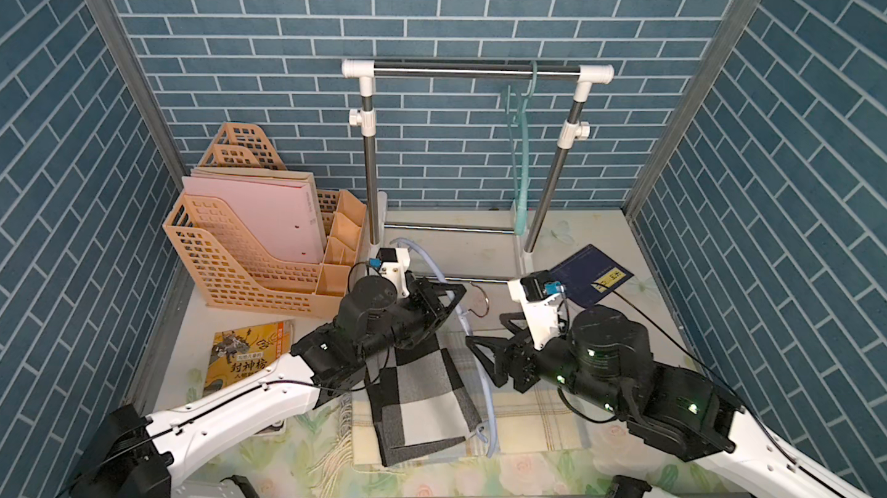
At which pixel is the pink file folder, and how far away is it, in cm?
(283, 220), 92.3 cm
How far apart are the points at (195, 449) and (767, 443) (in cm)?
55.3
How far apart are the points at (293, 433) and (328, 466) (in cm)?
9.4
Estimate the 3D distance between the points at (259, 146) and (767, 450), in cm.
102.3
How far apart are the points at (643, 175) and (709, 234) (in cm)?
26.9
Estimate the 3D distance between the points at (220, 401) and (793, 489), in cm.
56.1
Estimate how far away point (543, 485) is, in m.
0.805
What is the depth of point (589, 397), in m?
0.520
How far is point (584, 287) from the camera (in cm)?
106.8
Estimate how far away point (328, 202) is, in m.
1.187
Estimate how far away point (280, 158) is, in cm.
109.8
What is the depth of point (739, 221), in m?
0.882
